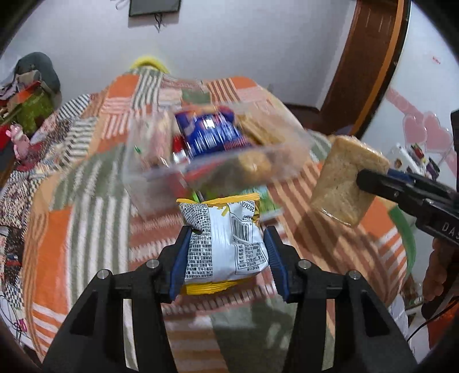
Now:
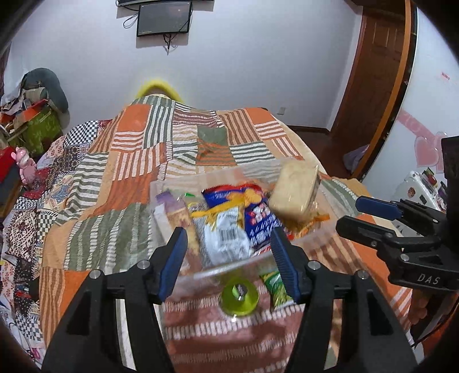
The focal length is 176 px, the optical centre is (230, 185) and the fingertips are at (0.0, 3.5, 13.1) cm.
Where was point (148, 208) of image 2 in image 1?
[130, 148]
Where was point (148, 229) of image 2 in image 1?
[127, 163]
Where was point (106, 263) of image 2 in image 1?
[86, 192]
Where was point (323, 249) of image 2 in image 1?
[295, 181]
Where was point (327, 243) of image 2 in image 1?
[298, 176]
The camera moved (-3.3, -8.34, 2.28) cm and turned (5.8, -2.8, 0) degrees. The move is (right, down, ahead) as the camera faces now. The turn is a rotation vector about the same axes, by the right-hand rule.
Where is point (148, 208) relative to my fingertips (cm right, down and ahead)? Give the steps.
Match in image 1: (130, 148)
Lens distortion: too large to triangulate
Estimated depth ≈ 29.5 cm
Right of the camera ≈ -15.0 cm
Down from the camera ≈ 4.2 cm
From the fingertips = (right, down, depth) − fingertips = (-15.0, 4.2, 29.5) − (0.0, 3.5, 13.1) = (-15.0, 0.7, 16.4) cm
Is that point where the fingertips would close? no
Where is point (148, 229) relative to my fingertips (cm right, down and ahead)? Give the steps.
Match in image 1: (127, 163)
Lens distortion: too large to triangulate
Estimated depth ≈ 26.7 cm
Right of the camera ≈ -13.8 cm
Down from the camera ≈ 7.3 cm
From the fingertips = (right, down, depth) − fingertips = (-13.8, 7.3, 26.7) − (0.0, 3.5, 13.1) = (-13.8, 3.8, 13.6) cm
Is that point where the fingertips would close? no
